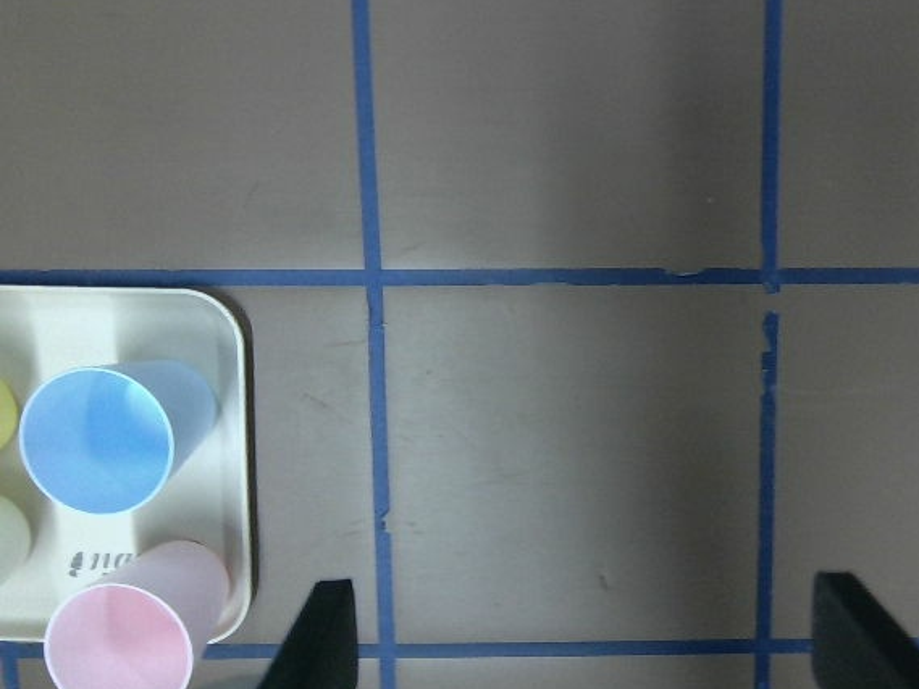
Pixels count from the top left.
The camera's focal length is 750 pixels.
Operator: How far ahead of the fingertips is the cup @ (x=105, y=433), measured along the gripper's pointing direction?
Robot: 263 millimetres more.
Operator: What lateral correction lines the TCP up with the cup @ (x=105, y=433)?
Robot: For the cup @ (x=105, y=433): 252 millimetres to the left.
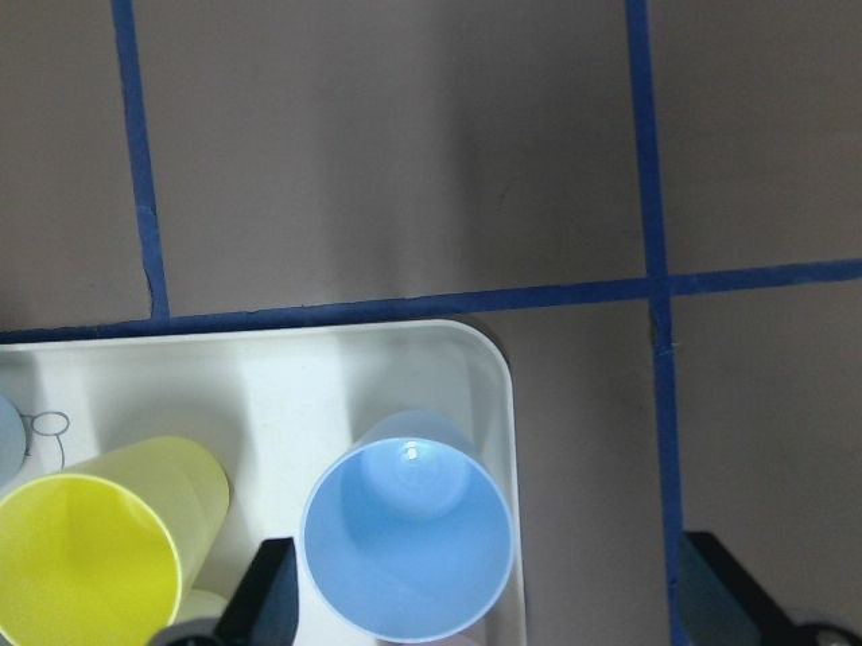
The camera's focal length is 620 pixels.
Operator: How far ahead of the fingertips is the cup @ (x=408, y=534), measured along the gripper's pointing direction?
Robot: 122 millimetres more.
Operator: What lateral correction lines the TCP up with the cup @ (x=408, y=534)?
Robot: For the cup @ (x=408, y=534): 25 millimetres to the left.
